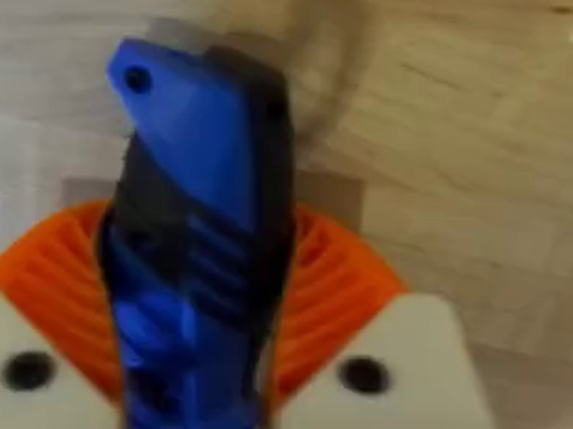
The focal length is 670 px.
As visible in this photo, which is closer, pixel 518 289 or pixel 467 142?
pixel 467 142

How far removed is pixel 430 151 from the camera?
20.1cm

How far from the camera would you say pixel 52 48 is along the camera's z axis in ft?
0.59

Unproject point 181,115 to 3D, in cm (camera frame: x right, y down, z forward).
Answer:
(-2.6, -2.5, 16.7)

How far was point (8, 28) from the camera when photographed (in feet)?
0.58

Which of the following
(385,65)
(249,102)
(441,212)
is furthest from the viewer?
(441,212)

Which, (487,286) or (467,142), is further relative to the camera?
(487,286)

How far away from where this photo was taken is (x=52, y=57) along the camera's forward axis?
0.596ft

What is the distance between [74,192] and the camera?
19.9 cm

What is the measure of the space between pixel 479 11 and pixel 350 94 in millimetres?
39

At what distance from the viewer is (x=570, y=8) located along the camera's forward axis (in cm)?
18.6

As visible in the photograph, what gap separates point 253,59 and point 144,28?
31 mm

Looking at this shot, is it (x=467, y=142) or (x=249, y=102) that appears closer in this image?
(x=249, y=102)

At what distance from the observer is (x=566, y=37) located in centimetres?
19.0

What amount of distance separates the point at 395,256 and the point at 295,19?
0.262 feet

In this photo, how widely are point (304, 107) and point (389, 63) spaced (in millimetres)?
26

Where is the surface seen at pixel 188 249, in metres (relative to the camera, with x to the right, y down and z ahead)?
(-0.025, 0.009, 0.174)

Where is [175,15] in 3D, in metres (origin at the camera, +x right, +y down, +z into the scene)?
(-0.030, -0.054, 0.179)

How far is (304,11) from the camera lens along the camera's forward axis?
0.18 metres

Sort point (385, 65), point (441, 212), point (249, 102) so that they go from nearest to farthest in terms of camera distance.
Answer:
point (249, 102) → point (385, 65) → point (441, 212)

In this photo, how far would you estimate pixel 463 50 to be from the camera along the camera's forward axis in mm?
189

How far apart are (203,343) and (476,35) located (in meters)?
0.11

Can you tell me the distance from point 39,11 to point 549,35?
0.450ft
